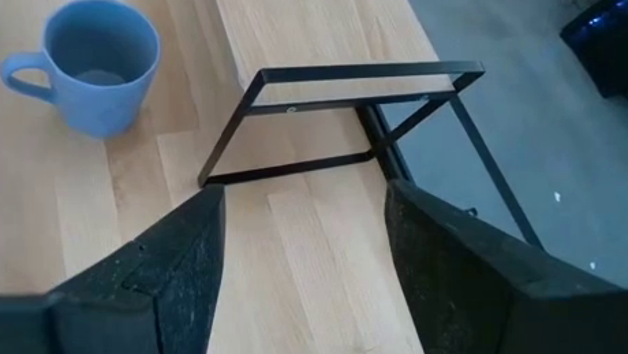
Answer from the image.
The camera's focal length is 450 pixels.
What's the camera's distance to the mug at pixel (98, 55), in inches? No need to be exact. 16
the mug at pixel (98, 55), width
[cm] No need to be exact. 9
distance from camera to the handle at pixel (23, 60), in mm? 327
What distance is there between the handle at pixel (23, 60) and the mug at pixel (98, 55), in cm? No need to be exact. 9
